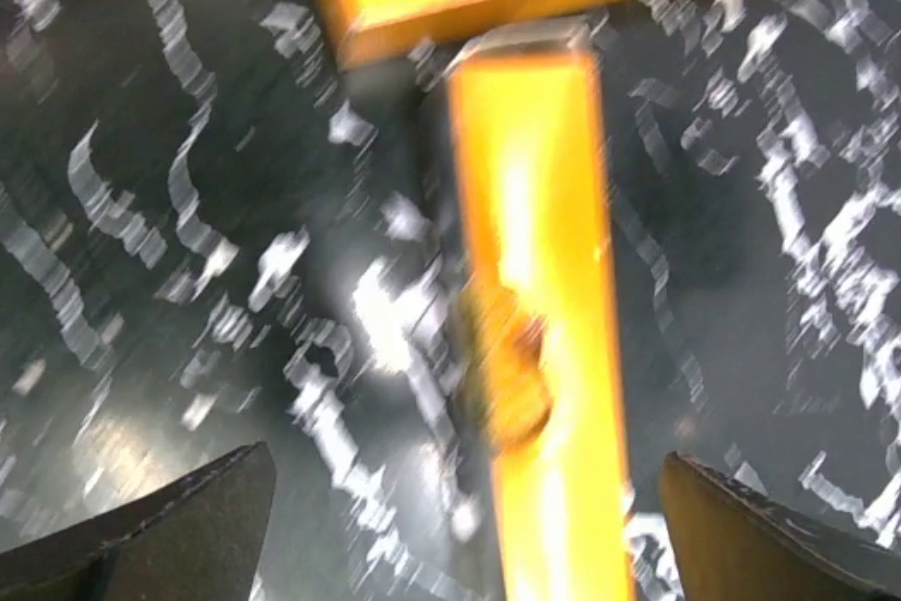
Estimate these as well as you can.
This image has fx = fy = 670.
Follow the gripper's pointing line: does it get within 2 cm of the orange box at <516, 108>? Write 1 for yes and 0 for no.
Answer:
0
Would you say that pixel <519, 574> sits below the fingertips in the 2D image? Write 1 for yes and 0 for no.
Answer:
1
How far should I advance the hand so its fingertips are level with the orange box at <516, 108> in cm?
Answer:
9
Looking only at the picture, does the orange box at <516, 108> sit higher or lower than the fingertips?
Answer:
higher
